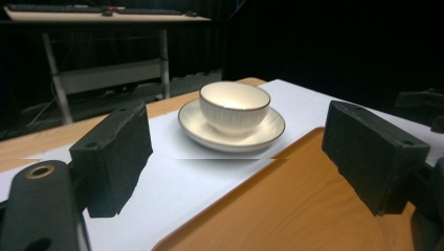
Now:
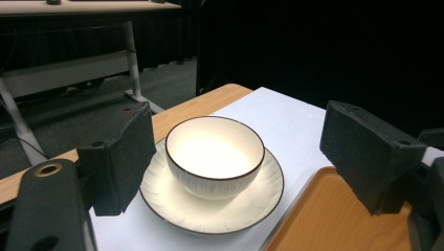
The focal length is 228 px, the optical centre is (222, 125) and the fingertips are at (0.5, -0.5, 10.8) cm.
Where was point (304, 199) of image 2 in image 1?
[300, 142]
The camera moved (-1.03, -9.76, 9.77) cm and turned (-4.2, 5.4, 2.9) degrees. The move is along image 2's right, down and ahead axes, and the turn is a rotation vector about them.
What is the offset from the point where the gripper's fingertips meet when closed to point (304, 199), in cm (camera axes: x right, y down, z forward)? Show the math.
Same point in image 1: (300, 142)
Lens distortion: small
Without the rotation = (300, 142) rotated by (4.2, -5.4, -2.9) degrees = (277, 122)
Disparity in y = 122 - 199 = -77 px
Pixels from centre = 122 - 125 = -3 px
Depth = (focal length * move down - pixels from centre * move ahead) / disparity = (228 * (-9.76) - (-3) * 9.77) / (-77) = (-2225.28 - (-29.31)) / (-77) = -2195.97 / (-77) = 28.5 cm
Right of the camera = (x - centre x) * depth / focal length = (304 - 222) * 28.5 / 228 = 10.2 cm
Down from the camera = (y - centre y) * depth / focal length = (199 - 125) * 28.5 / 228 = 9.2 cm
Offset = (right, down, depth) - fingertips = (10.2, 9.2, 28.5) - (0.5, -0.5, 10.8) = (9.7, 9.7, 17.7) cm
Between the fingers? no
